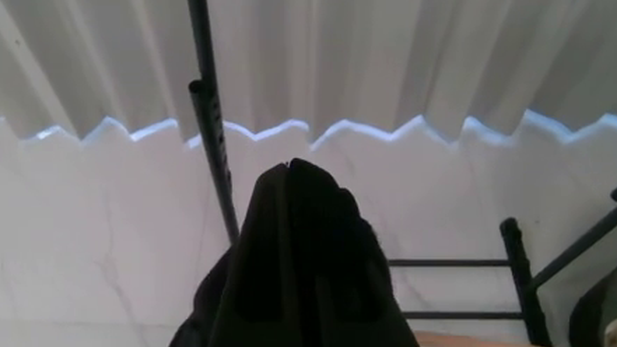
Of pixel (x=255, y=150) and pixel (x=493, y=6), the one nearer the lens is pixel (x=493, y=6).
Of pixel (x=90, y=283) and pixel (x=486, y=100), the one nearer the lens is pixel (x=90, y=283).
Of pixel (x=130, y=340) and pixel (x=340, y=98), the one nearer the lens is pixel (x=130, y=340).
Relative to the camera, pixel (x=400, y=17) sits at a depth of 1163 mm.
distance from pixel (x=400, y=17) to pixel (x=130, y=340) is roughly 1046 mm
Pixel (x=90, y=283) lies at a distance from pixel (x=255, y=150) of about 620 mm.
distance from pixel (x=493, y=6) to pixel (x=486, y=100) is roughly 331 mm
